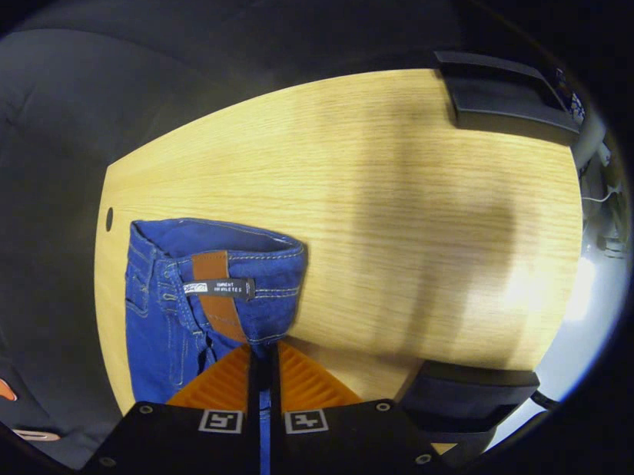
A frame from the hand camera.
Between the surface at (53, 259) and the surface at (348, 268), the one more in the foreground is the surface at (348, 268).
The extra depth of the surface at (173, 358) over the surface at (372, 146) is 0.053 metres.
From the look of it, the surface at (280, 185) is 0.151 metres from the camera.
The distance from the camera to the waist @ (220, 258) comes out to 0.123 metres.
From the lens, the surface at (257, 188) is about 0.160 metres away.
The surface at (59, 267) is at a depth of 0.326 metres.
